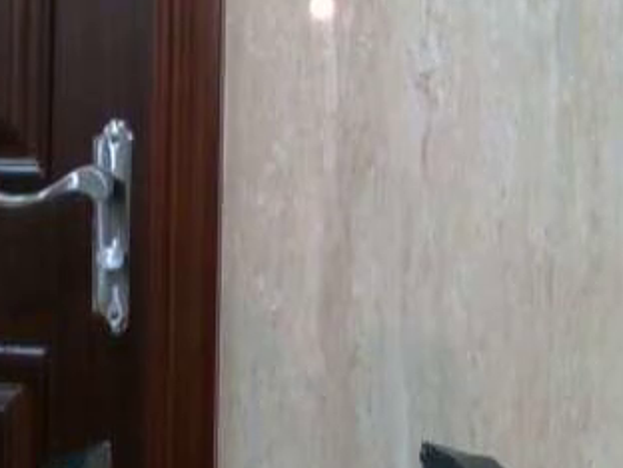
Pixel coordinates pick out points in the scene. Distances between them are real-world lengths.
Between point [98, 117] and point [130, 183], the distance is six centimetres.
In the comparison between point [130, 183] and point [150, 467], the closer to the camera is point [150, 467].
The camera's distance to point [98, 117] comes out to sixty centimetres.
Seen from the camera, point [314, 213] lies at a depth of fifty centimetres.
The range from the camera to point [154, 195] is forty-nine centimetres.
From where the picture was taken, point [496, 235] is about fifty centimetres away.
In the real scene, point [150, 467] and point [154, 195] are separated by sixteen centimetres, point to point.
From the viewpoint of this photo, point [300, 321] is fifty centimetres away.
